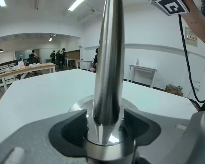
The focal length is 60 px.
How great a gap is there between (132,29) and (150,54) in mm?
1146

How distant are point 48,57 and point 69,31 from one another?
355.7 cm

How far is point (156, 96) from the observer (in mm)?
213

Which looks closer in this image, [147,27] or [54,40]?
[147,27]

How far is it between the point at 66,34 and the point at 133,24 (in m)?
3.36

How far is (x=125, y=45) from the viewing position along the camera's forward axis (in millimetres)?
2207

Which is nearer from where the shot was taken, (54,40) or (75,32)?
(75,32)

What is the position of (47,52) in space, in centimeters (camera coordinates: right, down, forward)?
(-491.9, -258.3, 430.3)

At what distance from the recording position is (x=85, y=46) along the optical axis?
3.48m

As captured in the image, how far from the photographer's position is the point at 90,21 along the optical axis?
2749 mm

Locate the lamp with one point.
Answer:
[110, 48]

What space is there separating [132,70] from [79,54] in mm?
3554

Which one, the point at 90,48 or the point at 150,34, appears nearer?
the point at 150,34

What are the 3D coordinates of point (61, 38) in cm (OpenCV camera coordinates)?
(-381.1, -401.6, 458.8)

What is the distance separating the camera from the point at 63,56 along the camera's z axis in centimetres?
398.5

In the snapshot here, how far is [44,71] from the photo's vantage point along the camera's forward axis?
3574 millimetres

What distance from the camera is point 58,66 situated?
14.996 feet

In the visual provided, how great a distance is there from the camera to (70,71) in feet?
1.81
